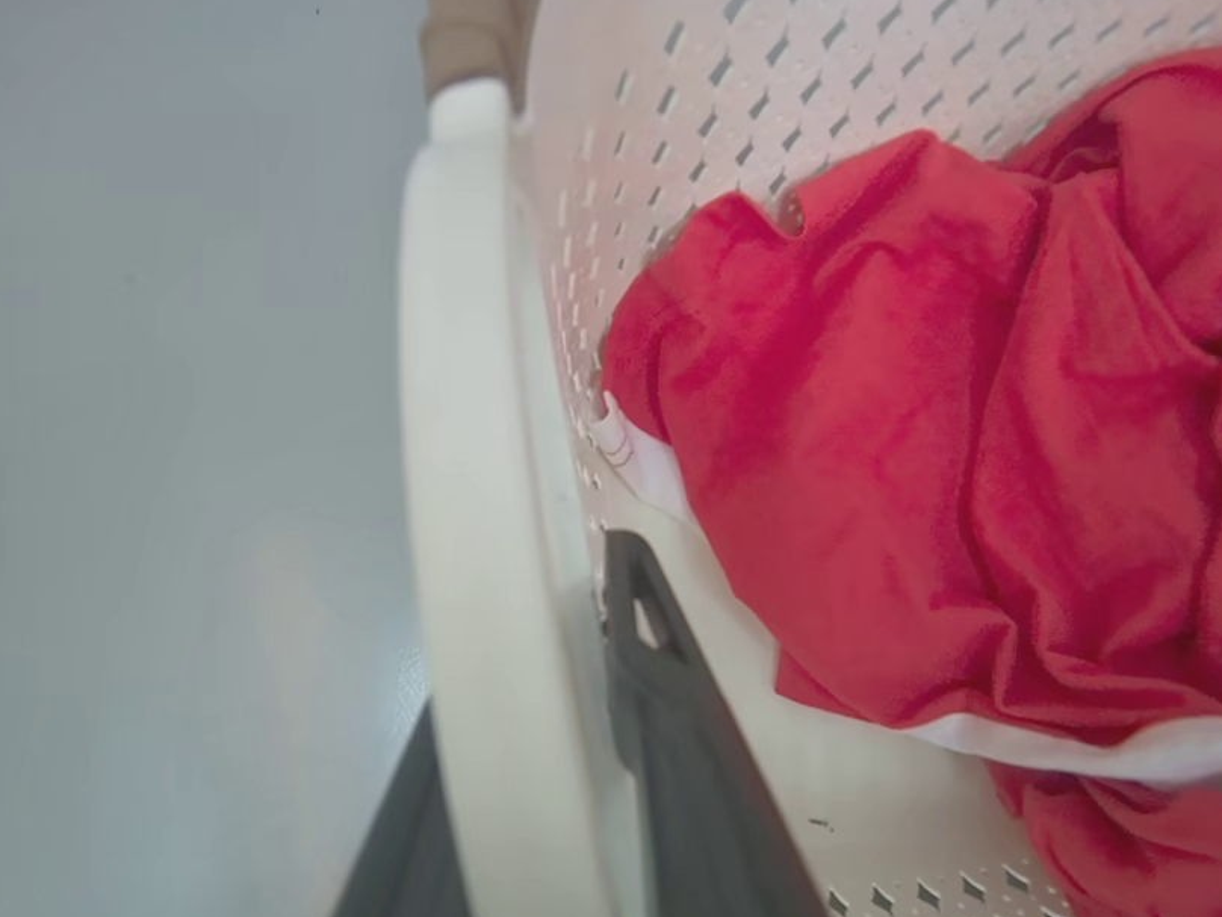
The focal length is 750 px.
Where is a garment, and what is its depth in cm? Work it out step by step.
Location: (1091, 421)
Endpoints: (1077, 105), (1077, 916)
Size in the image = 916 - 105 = 811 px
Real size: about 19.6 cm
Distance from the camera = focal length * real size / size in the image = 750 * 19.6 / 811 = 18.1 cm
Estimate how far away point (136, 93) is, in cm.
20.7
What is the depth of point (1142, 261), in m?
0.175
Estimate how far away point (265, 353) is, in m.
0.210
